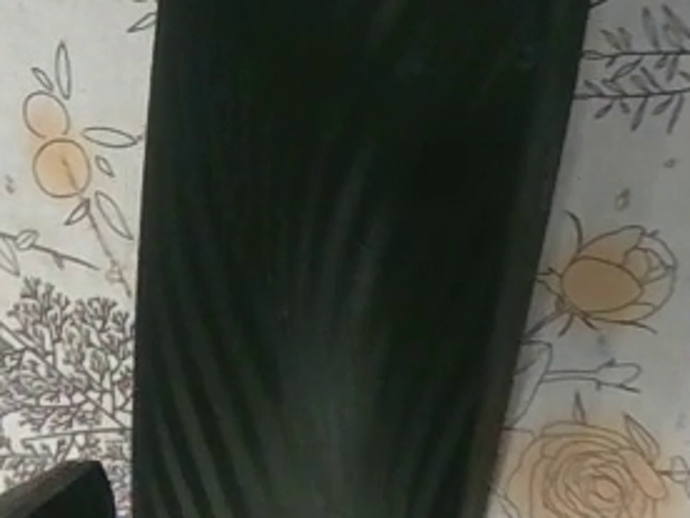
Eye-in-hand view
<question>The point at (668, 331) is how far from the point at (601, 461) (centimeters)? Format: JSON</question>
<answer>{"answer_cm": 2.7}</answer>
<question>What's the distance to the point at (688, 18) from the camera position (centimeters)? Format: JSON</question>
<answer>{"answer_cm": 16.5}</answer>
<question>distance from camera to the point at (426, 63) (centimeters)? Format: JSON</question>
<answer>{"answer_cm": 15.4}</answer>
